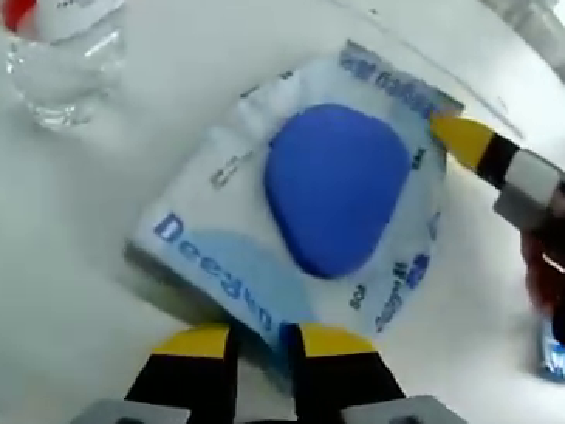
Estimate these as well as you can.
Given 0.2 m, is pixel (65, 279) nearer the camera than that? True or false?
True.
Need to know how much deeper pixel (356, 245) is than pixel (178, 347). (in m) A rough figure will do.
Estimated 0.06 m.
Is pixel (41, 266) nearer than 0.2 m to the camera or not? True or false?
True.
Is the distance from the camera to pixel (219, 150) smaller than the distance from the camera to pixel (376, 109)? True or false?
True.
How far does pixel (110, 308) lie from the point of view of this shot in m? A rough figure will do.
Maybe 0.12 m.
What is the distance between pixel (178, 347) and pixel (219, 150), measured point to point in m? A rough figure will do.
It comes to 0.09 m.
